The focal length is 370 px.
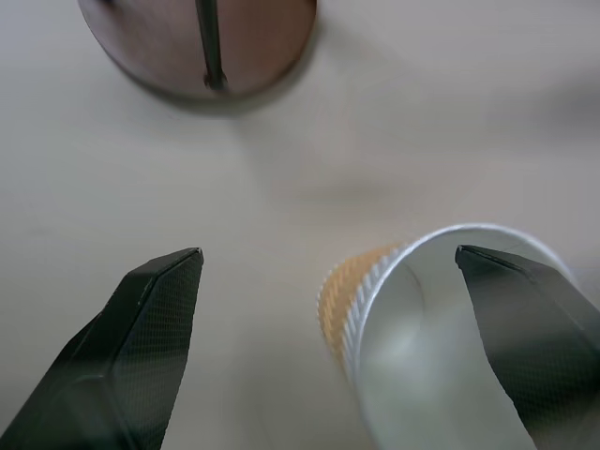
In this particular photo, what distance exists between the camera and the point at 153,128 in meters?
0.175

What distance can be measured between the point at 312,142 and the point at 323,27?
0.063 m

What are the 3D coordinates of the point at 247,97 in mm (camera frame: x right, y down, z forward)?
(-24, -64, 184)

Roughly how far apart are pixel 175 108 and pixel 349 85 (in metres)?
0.090

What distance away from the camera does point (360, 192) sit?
192 mm

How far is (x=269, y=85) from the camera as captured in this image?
0.185 metres

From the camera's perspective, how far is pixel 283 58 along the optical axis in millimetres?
182

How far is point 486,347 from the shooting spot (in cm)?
8.8

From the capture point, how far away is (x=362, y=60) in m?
0.197

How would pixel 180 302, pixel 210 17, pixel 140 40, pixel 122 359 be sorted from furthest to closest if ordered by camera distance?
pixel 140 40 → pixel 210 17 → pixel 180 302 → pixel 122 359

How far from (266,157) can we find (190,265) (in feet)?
0.334

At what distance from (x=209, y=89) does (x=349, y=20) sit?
86 millimetres

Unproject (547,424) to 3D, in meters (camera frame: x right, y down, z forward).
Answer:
(0.046, 0.037, 0.067)

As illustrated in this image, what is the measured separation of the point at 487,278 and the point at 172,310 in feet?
0.238

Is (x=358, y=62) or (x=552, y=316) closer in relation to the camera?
(x=552, y=316)

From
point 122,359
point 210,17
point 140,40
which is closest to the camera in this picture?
point 122,359

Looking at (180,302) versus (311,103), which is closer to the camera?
(180,302)

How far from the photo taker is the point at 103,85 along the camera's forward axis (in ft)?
0.565

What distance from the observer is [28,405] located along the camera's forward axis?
5.4 cm

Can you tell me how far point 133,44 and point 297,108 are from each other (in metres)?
0.082

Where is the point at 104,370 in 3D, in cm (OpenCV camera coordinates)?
(-2.9, 2.2, 5.5)

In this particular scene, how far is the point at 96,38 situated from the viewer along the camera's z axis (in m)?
0.172

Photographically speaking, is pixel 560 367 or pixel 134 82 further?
pixel 134 82
